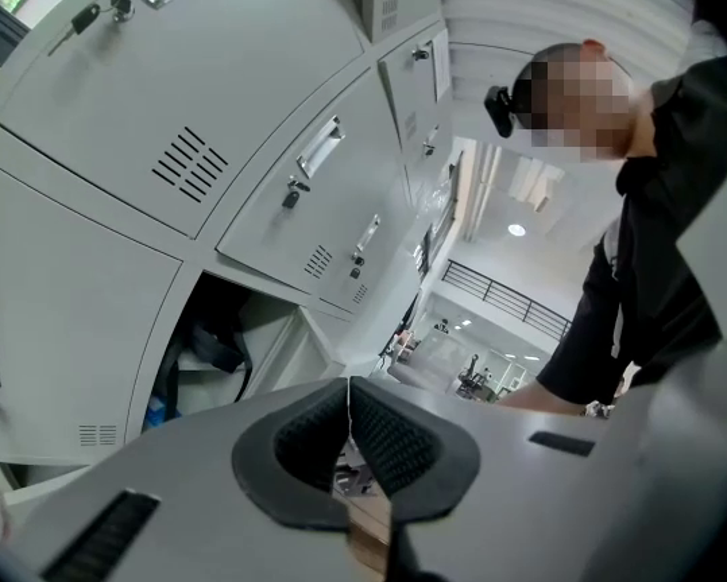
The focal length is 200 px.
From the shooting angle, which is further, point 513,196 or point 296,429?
point 513,196

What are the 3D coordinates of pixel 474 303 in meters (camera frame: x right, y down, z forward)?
(3.386, 0.409, 5.864)

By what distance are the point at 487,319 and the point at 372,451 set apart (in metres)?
6.709

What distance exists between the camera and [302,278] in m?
0.403

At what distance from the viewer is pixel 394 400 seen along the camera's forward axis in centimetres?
8.5

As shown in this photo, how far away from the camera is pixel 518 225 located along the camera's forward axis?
4.771 meters

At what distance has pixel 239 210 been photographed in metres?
0.232

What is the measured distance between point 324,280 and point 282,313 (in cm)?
13.7

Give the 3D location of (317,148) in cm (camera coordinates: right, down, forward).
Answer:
(-6.9, -22.3, 27.2)

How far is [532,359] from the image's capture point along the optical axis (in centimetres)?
476.0

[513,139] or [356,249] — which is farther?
[513,139]

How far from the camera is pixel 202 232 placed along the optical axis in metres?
0.204

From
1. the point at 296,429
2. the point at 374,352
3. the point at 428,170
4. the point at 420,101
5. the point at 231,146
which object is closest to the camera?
the point at 296,429

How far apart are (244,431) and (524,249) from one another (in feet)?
24.014

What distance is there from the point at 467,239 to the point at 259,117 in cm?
709.0

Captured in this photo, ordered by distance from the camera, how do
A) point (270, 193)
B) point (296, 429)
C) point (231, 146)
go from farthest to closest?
point (270, 193)
point (231, 146)
point (296, 429)

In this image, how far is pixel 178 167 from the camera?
0.144 m

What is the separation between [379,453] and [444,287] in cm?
663.0

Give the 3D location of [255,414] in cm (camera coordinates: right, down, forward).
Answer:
(-4.2, 5.0, 6.8)

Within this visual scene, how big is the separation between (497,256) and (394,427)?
7.114 metres

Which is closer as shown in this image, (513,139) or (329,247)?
(329,247)

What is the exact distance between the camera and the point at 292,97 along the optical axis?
199 millimetres

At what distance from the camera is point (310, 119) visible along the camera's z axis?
0.789 feet
